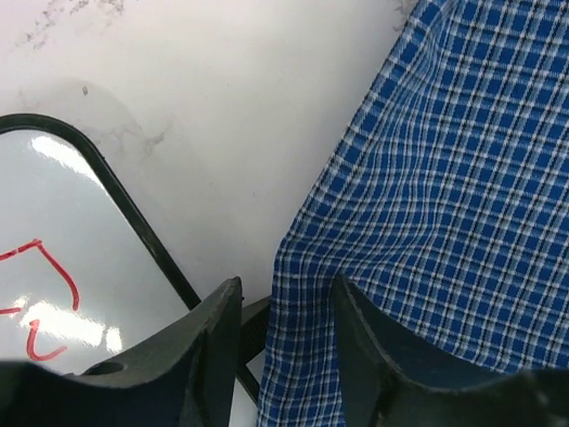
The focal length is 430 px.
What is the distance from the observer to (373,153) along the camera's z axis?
0.413ft

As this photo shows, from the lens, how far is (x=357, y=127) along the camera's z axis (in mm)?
121

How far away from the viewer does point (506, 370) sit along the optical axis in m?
0.144

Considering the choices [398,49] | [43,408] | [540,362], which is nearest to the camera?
[43,408]

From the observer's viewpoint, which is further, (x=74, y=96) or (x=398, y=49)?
(x=74, y=96)

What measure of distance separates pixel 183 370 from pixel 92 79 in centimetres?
15.3

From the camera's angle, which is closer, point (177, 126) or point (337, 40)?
point (337, 40)

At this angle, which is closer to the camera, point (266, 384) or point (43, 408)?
point (43, 408)

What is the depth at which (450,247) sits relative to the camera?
146 millimetres

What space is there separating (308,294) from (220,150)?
68mm

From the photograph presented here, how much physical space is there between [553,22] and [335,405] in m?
0.141

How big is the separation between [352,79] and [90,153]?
96 mm

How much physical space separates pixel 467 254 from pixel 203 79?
11.6 cm

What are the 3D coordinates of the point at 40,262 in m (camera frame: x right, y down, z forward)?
(-0.084, 0.017, 0.147)

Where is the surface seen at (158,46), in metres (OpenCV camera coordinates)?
(-0.049, -0.065, 0.168)

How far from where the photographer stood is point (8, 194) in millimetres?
145

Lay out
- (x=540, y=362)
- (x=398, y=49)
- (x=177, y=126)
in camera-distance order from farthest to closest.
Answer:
1. (x=177, y=126)
2. (x=540, y=362)
3. (x=398, y=49)

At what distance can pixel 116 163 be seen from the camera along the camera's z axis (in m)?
0.190

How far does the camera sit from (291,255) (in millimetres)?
136

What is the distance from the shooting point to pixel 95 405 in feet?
0.142

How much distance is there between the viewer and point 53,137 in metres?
0.151

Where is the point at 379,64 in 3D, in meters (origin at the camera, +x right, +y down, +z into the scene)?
(0.032, -0.049, 0.142)

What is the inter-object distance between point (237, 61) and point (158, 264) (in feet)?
0.264
